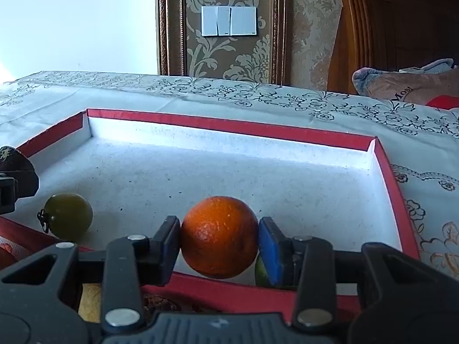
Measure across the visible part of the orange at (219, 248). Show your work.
Real size: about 3.6 cm
Edges: (219, 196), (219, 278)
Size in pixels = 278 - 196 = 82 px
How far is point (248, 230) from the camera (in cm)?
13.4
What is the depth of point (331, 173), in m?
0.285
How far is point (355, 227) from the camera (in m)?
0.219
